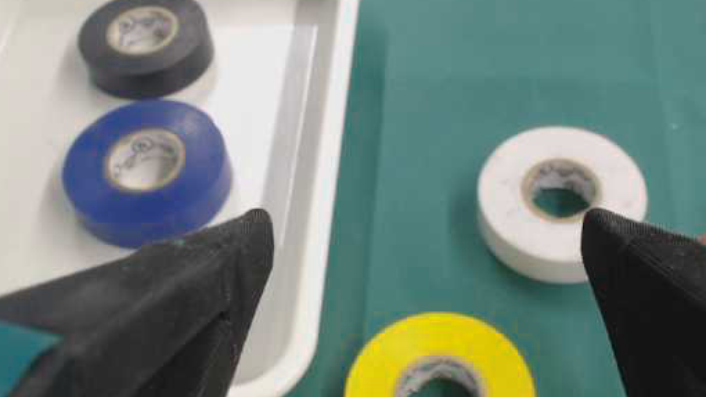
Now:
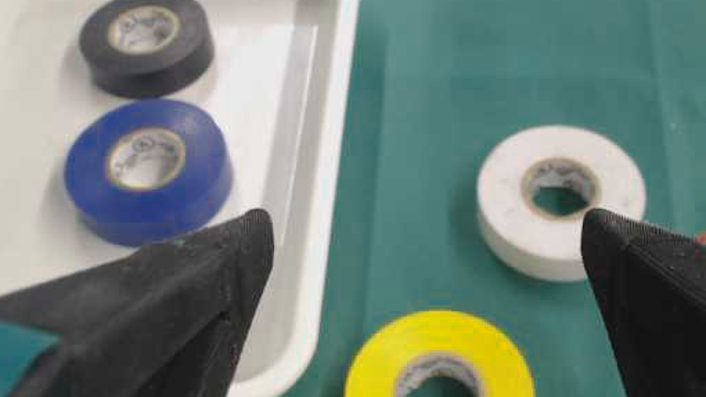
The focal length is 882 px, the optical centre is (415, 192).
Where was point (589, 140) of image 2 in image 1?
[589, 141]
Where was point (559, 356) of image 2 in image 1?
[560, 357]
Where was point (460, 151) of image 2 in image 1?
[460, 152]
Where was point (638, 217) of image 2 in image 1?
[639, 218]
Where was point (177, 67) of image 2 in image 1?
[177, 67]
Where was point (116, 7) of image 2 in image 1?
[116, 7]
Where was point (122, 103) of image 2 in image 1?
[122, 103]
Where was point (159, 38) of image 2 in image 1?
[159, 38]
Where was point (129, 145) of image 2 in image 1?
[128, 146]
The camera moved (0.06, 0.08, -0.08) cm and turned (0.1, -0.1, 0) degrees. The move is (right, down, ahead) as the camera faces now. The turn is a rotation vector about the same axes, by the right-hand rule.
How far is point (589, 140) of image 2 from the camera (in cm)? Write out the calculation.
In image 1: (589, 141)
Lens distortion: small
Corrected for the turn = (589, 141) rotated by (-0.1, 0.1, 0) degrees = (591, 143)
Disparity in y = 143 - 140 = 3 px, too small to triangulate
Estimated depth ~ 42.3 cm
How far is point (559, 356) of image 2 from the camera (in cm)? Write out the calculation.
In image 1: (560, 357)
Lens distortion: small
Corrected for the turn = (560, 357) rotated by (-0.1, 0.1, 0) degrees = (562, 359)
Disparity in x = 562 - 559 = 3 px, too small to triangulate
Estimated depth ~ 37.7 cm
